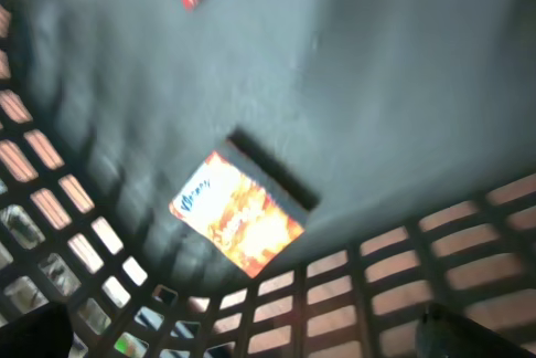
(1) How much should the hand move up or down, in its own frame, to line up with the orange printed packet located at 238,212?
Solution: down by 1.3 inches
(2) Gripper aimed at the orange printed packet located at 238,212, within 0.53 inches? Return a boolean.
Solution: false
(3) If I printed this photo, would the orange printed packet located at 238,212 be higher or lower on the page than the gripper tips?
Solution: higher
